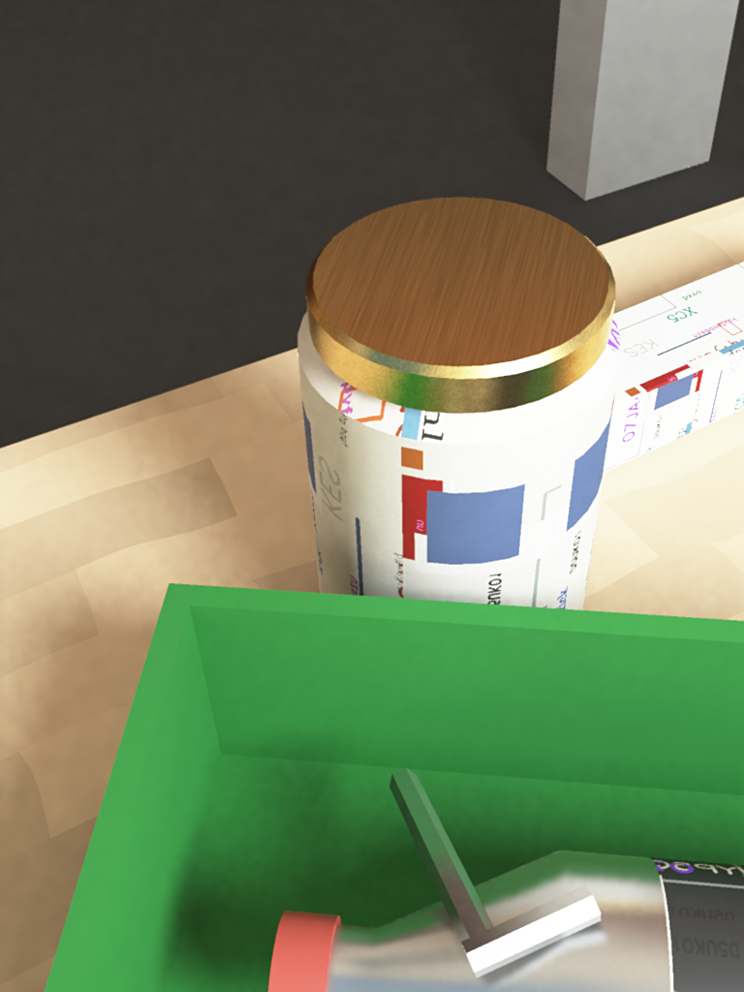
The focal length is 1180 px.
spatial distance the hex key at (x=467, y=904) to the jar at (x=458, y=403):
4.6 inches.
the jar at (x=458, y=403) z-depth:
11.4 inches.
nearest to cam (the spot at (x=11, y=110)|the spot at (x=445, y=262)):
The spot at (x=445, y=262).
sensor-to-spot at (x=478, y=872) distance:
13.4 inches.
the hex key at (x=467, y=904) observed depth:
10.3 inches.
